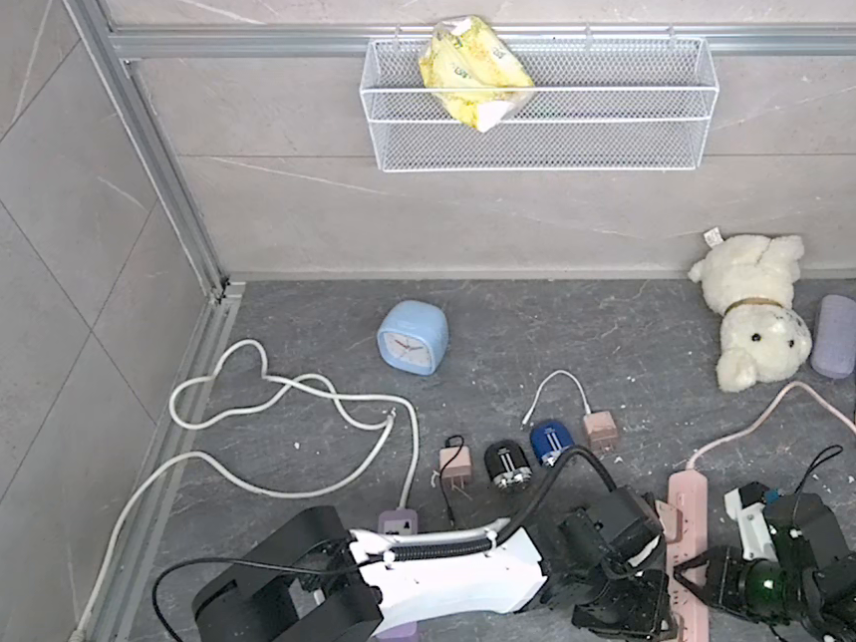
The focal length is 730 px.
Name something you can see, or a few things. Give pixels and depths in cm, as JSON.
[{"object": "black electric shaver", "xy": [508, 467], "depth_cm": 96.5}, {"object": "cream teddy bear", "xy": [763, 334], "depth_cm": 105.1}, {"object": "yellow wet wipes pack", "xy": [466, 61], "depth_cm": 88.2}, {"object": "white wire mesh basket", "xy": [638, 100], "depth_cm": 91.9}, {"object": "white power cable", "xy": [342, 400], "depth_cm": 106.4}, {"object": "lavender oval case", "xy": [836, 351], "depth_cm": 109.6}]
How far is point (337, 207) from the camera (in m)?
1.166
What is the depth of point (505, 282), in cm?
122.6
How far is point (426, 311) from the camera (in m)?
1.064
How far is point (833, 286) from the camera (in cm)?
122.4
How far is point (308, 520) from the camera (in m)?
0.491
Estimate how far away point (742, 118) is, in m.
1.044
